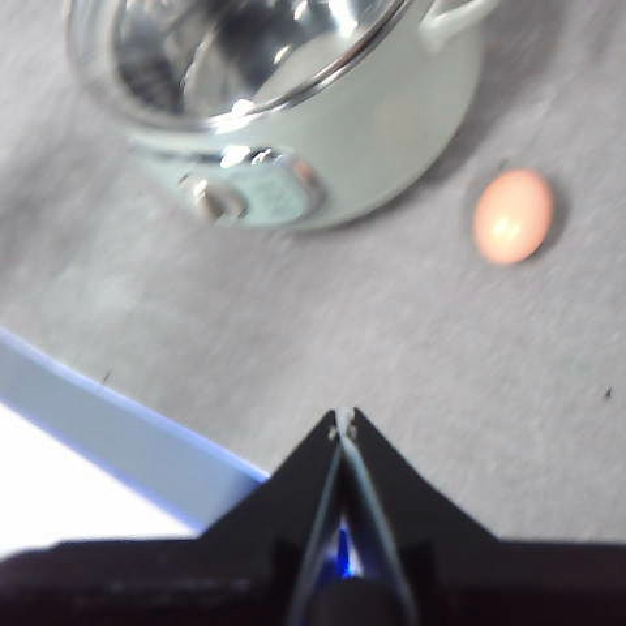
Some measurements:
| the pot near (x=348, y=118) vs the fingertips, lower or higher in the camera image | higher |
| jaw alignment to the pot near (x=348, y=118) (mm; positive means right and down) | 3, -55 |
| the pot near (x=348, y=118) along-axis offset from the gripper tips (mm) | 215 |
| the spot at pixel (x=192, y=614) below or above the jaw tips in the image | below |
